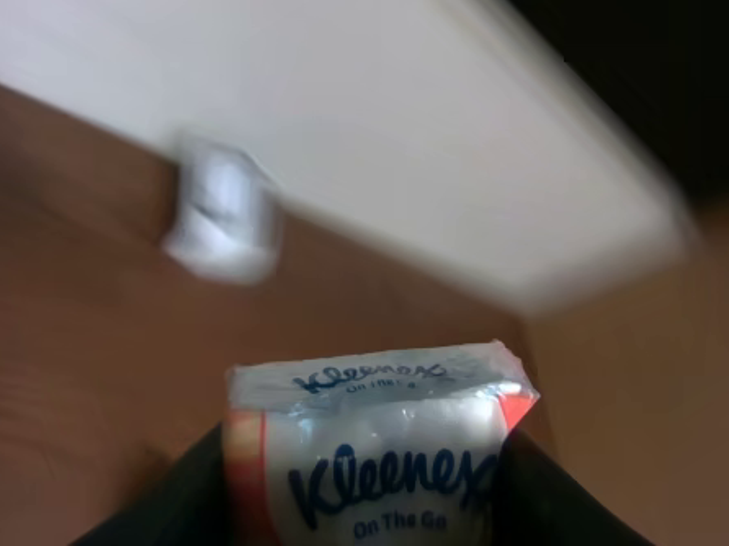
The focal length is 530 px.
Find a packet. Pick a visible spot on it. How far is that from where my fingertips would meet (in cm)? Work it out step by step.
Where the fingertips would meet: at (354, 440), depth ≈ 9.5 cm
Packet: at (363, 434), depth ≈ 7.2 cm
Forward = object depth - fingertip depth = 7.2 - 9.5 = -2.3 cm
Right of the fingertips ≈ 0.2 cm
Down from the fingertips ≈ -0.9 cm
Distance = sqrt(forward^2 + right^2 + down^2) = sqrt((-2.3)^2 + 0.2^2 + (-0.9)^2) = 2.5 cm
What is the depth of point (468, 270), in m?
1.027
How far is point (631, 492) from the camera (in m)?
0.922
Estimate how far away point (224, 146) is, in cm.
63.6
